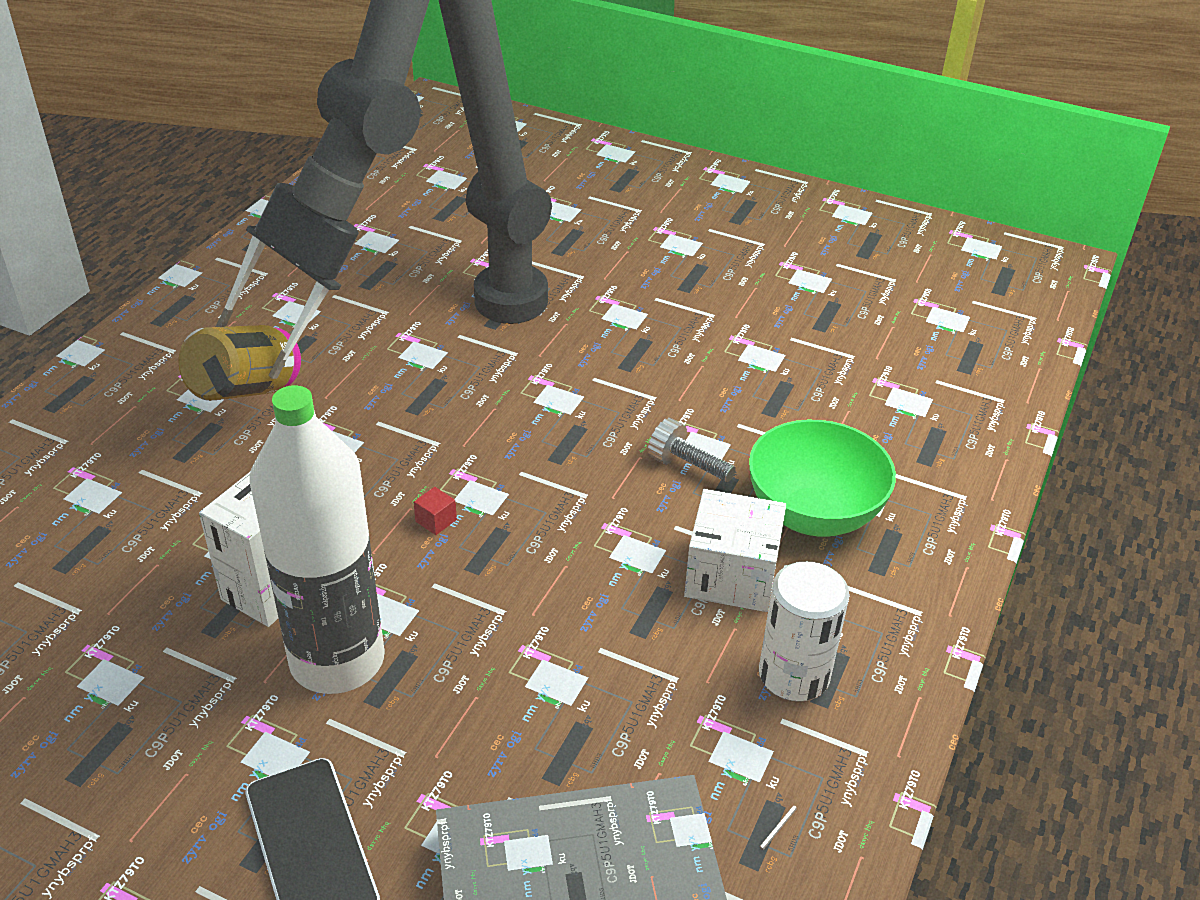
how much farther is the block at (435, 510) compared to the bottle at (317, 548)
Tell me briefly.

It's 0.260 m farther away.

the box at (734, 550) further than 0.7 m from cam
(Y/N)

Y

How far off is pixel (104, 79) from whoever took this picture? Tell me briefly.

It's 3.528 m away.

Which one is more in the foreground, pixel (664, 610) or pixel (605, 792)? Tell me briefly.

Should be pixel (605, 792).

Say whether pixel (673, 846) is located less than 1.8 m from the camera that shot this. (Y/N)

Y

